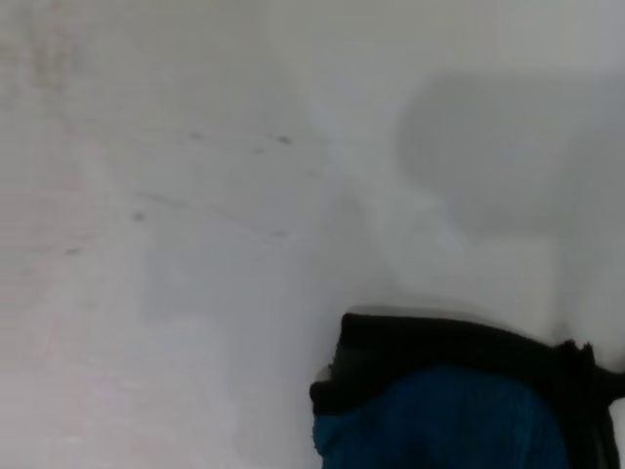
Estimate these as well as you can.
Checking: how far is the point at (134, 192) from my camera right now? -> About 184 millimeters.
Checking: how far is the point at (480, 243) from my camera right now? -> About 197 millimeters.
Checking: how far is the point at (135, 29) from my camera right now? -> About 188 millimeters.
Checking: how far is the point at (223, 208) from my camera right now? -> About 187 millimeters.
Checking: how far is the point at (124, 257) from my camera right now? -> About 183 millimeters.
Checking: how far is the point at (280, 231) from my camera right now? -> About 189 millimeters.
